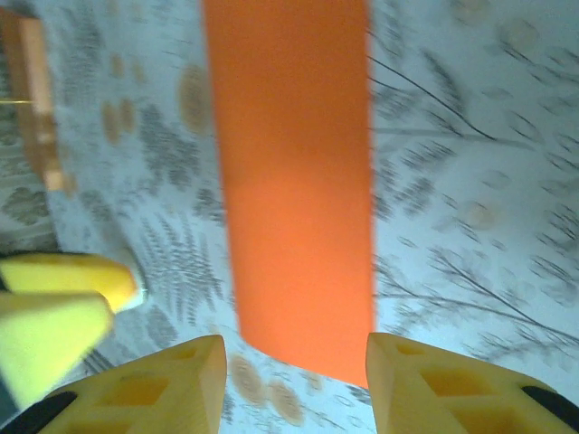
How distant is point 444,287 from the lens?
0.132m

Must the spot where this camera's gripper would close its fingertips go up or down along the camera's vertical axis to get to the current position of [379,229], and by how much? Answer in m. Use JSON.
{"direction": "up", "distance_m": 0.030}

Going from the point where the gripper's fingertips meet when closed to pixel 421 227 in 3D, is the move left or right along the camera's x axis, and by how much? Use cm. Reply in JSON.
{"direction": "right", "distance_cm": 4.8}

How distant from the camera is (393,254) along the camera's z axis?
0.475 feet

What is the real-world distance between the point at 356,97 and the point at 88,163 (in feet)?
1.163

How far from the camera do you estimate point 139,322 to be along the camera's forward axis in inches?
15.38

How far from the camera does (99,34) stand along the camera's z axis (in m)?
0.294

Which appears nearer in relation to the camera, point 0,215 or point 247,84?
point 247,84

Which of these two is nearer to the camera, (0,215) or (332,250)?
(332,250)

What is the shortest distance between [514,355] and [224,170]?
6.52 inches

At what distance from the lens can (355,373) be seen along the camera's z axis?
0.576 feet

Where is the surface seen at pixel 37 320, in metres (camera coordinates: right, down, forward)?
(-0.089, 0.036, 0.122)

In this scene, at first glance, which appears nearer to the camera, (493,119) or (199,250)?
(493,119)

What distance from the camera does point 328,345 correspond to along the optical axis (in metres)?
0.184

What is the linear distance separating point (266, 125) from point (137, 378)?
0.130 m

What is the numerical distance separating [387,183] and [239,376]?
0.636 feet

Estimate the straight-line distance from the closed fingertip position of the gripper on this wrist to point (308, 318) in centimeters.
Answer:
9.8

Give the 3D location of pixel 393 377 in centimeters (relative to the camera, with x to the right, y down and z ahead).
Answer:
(2.0, 3.3, 7.1)

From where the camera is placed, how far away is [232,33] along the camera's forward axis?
18.0 cm

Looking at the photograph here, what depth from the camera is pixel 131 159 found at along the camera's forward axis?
0.305 metres

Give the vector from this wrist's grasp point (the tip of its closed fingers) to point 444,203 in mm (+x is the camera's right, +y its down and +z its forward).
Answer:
(53, -40, 32)

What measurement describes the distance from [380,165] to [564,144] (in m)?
0.059

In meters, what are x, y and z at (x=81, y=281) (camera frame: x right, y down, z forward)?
(-0.105, 0.032, 0.175)

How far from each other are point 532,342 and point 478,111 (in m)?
0.078

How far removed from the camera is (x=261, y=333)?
0.222 m

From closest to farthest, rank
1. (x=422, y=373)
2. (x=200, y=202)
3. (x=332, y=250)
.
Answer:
(x=422, y=373) → (x=332, y=250) → (x=200, y=202)

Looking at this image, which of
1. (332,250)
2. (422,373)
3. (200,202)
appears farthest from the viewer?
(200,202)
